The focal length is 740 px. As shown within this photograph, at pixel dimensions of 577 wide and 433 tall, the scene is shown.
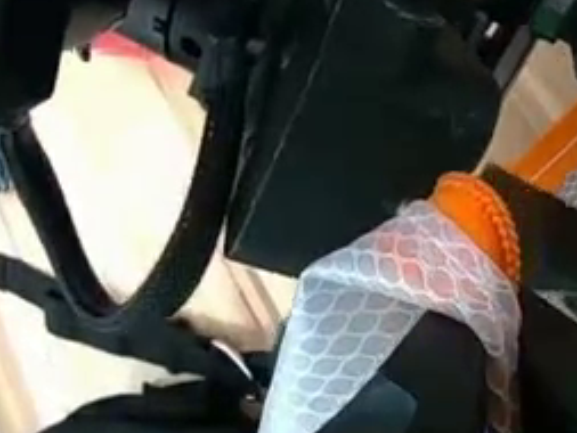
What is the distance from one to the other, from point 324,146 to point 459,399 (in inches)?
2.61

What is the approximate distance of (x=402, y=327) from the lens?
0.085 m

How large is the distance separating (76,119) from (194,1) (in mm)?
364

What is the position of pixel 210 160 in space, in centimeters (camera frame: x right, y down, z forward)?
(-1.4, -1.1, 14.4)

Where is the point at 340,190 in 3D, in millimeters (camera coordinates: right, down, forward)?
(10, -5, 131)

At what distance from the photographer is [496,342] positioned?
0.084 m

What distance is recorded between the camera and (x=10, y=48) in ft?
0.405

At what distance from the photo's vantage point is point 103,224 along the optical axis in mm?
492

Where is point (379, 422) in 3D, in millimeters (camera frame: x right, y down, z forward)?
(8, 18, 64)

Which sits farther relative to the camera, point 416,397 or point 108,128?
point 108,128

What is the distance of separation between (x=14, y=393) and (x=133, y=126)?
0.271 meters

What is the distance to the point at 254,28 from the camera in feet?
0.498

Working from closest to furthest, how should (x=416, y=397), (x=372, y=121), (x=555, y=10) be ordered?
(x=416, y=397) < (x=372, y=121) < (x=555, y=10)

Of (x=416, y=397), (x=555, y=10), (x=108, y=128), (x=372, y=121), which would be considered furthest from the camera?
(x=108, y=128)

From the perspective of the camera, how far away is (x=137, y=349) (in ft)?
1.479

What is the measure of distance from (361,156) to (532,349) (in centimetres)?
5.7

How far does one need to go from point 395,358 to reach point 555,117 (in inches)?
7.81

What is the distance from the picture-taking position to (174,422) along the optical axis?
38.1 cm

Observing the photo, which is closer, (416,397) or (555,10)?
(416,397)

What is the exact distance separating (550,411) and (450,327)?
0.056 ft

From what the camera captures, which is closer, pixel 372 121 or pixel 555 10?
pixel 372 121

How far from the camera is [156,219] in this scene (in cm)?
44.6

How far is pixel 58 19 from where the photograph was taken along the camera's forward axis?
13.4cm
